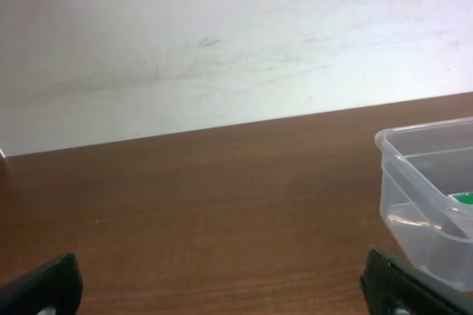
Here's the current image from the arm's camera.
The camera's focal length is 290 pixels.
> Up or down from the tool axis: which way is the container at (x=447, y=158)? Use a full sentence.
For pointing at the container at (x=447, y=158), the required vertical shift in the gripper's frame is down.
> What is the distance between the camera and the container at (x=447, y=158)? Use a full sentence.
The camera is separated from the container by 30.5cm.
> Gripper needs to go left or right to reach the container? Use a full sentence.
Horizontally, the container is offset from the gripper to the right.
